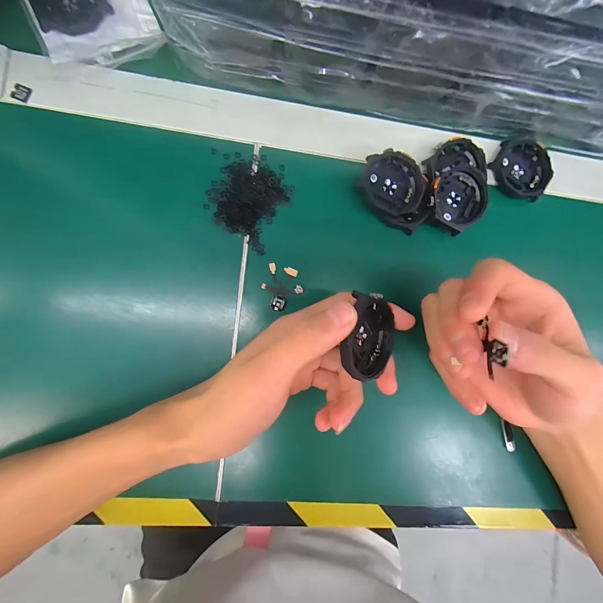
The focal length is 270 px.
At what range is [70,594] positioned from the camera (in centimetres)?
87.2

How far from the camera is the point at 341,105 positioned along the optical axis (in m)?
0.226

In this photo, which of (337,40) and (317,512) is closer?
(337,40)

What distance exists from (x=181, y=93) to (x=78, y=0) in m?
0.105

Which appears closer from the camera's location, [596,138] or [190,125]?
[190,125]

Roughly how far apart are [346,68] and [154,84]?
146mm

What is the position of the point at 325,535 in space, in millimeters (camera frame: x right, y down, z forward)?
(33, 323, 372)

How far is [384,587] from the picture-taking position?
311 millimetres

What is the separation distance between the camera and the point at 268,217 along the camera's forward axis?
21.8 centimetres

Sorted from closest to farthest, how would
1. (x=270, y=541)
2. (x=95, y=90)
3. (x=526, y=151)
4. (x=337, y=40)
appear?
(x=337, y=40), (x=95, y=90), (x=526, y=151), (x=270, y=541)

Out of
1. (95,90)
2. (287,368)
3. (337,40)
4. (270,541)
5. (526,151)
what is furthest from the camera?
(270,541)

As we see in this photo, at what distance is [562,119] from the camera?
0.223 metres

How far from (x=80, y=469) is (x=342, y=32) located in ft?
1.026

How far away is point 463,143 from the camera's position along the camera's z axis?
0.229 meters

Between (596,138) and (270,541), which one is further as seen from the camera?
(270,541)

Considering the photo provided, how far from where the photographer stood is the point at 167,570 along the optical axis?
371 mm

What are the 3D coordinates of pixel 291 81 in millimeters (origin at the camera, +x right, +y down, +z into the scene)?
(-8, -173, 212)

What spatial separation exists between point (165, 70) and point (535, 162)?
1.067 ft

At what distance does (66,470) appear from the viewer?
0.503ft

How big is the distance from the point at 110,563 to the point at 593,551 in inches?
52.95

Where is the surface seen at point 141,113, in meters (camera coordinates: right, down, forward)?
(-0.124, -0.145, 0.208)

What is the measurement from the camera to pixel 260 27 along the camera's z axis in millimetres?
180

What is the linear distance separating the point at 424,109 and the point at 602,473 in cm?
30.8
